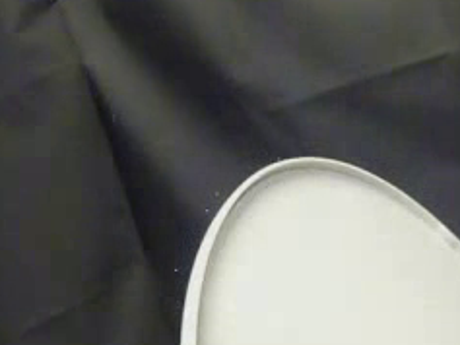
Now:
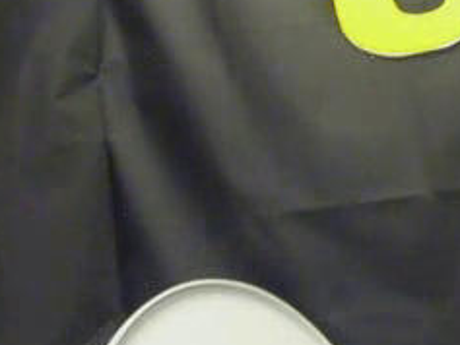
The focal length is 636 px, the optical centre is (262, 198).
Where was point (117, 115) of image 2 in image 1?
[87, 36]
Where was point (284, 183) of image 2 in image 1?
[295, 73]
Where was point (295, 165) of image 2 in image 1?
[303, 51]
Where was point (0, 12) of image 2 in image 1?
out of view
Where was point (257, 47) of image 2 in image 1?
out of view
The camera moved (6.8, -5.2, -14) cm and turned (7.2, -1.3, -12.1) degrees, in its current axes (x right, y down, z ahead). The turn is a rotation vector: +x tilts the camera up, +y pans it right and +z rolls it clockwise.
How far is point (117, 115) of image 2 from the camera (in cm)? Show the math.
Same point in image 1: (87, 36)
Lens distortion: too large to triangulate
Depth: about 125.8 cm
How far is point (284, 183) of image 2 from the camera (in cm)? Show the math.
Same point in image 1: (295, 73)
Lens distortion: too large to triangulate
Depth: about 114.5 cm
